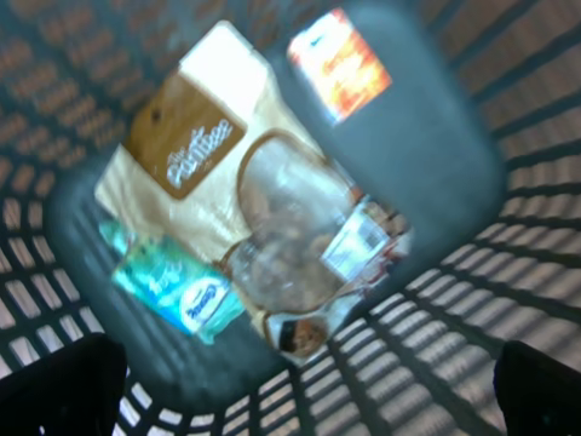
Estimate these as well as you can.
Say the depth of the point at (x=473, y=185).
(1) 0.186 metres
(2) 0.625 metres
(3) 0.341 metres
(3) 0.341 metres
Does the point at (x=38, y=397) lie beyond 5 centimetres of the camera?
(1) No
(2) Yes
(2) Yes
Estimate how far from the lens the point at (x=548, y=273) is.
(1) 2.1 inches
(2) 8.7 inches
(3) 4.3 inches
(2) 8.7 inches
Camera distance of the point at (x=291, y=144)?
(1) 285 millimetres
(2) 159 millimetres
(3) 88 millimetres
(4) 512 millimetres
(1) 285 millimetres
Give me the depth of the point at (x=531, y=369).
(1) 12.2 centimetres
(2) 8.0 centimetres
(2) 8.0 centimetres
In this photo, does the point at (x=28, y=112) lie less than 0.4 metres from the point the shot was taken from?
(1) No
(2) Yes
(2) Yes
